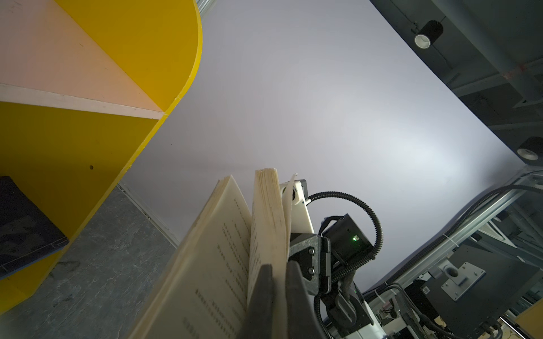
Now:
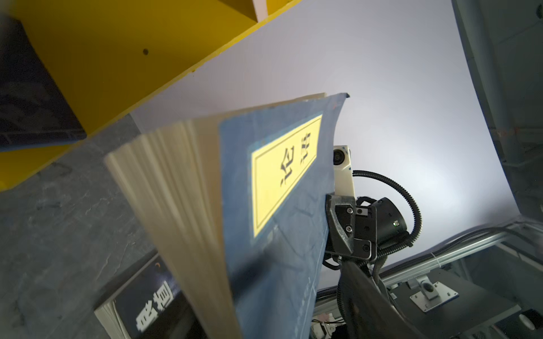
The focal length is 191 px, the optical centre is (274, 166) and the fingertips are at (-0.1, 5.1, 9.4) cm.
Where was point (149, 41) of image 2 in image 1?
[91, 159]
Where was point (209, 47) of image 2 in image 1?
[132, 149]
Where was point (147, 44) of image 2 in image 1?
[90, 160]
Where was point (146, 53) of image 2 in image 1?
[92, 168]
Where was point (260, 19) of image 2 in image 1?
[158, 118]
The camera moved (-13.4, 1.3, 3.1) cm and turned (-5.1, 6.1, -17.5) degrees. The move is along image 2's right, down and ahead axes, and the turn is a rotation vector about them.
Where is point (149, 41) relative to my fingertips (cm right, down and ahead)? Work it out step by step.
Match in image 1: (91, 159)
Lens distortion: small
With the camera's turn undone = (91, 159) rotated by (5.1, -6.1, 17.5) degrees = (58, 74)
Parallax in x = 58 - 149 = -91 px
Pixels from centre = 58 - 274 = -216 px
Depth = (focal length * move right - pixels from centre * move ahead) / parallax = (191 * (-13.4) - (-216) * 3.1) / (-91) = (-2559.4 - (-669.6)) / (-91) = -1889.8 / (-91) = 20.8 cm
Right of the camera ≈ -13.7 cm
Down from the camera ≈ -12.8 cm
Offset = (right, down, depth) - fingertips = (-13.7, -12.8, 20.8) - (-0.1, 5.1, 9.4) = (-13.6, -17.9, 11.4) cm
If I closed now, would that point be between the fingertips? no
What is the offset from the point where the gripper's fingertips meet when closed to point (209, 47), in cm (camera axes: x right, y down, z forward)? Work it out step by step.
Match in image 1: (132, 149)
Lens distortion: small
With the camera's turn undone = (132, 149) rotated by (5.1, -6.1, 17.5) degrees = (110, 79)
Parallax in x = 110 - 209 = -99 px
Pixels from centre = 110 - 274 = -164 px
Depth = (focal length * move right - pixels from centre * move ahead) / parallax = (191 * (-13.4) - (-164) * 3.1) / (-99) = (-2559.4 - (-508.4)) / (-99) = -2051 / (-99) = 20.7 cm
Right of the camera ≈ -7.1 cm
Down from the camera ≈ -12.1 cm
Offset = (right, down, depth) - fingertips = (-7.1, -12.1, 20.7) - (-0.1, 5.1, 9.4) = (-7.0, -17.2, 11.3) cm
If I closed now, would that point be between the fingertips? no
